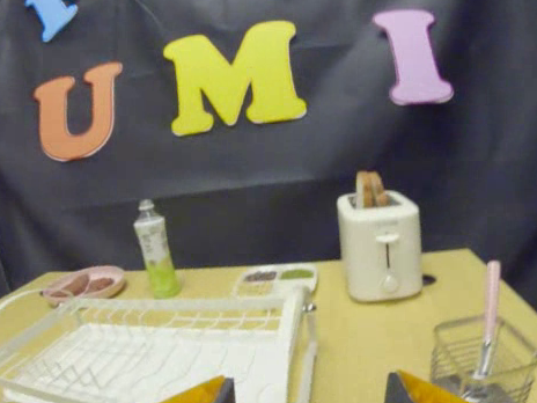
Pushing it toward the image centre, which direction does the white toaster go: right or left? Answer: left
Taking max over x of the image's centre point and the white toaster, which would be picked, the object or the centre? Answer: the object
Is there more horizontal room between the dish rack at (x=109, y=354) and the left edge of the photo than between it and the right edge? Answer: no
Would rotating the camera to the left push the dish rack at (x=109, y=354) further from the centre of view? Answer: no
